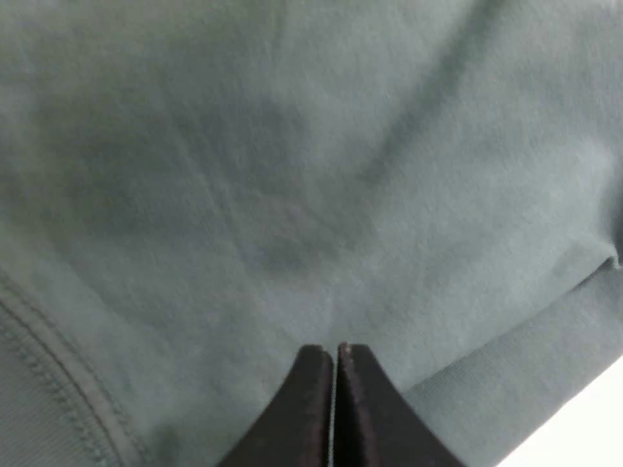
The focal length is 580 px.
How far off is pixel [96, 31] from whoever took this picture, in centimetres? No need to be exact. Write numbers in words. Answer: Fourteen centimetres
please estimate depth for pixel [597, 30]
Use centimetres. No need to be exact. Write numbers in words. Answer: Fifteen centimetres
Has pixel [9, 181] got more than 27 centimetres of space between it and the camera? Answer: No
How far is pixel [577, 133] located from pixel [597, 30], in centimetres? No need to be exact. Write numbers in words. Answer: Three centimetres
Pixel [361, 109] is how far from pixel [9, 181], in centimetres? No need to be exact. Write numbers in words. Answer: Eight centimetres
